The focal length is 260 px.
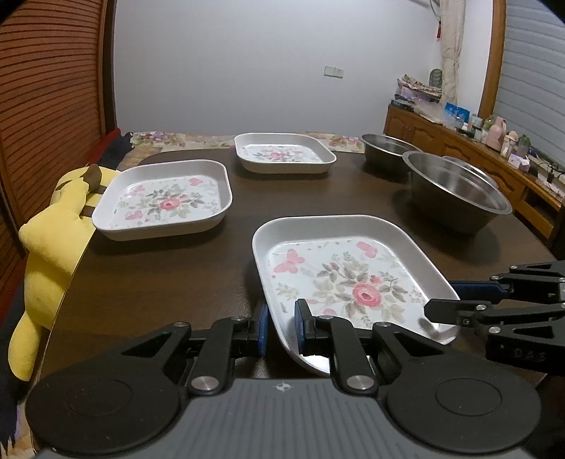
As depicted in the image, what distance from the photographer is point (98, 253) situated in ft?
0.650

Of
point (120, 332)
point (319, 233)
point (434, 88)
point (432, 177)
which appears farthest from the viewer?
point (434, 88)

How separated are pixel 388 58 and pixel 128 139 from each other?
210.7cm

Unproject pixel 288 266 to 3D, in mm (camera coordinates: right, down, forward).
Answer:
(1, 15, 203)

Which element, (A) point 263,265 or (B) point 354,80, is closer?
(A) point 263,265

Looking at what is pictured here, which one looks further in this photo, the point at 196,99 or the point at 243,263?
the point at 196,99

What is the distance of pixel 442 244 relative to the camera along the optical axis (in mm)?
268

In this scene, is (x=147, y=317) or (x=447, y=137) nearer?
(x=147, y=317)

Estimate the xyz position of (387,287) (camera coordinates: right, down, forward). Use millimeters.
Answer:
(78, 32, 195)

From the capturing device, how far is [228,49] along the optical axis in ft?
5.043

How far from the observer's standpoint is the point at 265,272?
0.191 meters

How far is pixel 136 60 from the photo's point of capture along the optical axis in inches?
54.95

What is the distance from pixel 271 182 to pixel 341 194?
0.299 feet

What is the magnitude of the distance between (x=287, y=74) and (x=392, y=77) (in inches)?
36.79

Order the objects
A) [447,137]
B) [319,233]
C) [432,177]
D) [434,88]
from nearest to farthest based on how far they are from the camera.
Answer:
[319,233] < [432,177] < [447,137] < [434,88]

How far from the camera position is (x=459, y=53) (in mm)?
1365

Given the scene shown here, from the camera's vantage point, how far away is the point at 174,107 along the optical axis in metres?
1.731

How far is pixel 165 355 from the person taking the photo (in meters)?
0.069

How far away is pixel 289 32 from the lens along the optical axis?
1.525 metres

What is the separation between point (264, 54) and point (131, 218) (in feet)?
6.514

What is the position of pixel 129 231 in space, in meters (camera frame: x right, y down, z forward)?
(-0.137, -0.013, 0.200)

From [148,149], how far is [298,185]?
102.2cm

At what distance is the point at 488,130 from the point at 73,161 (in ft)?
7.582
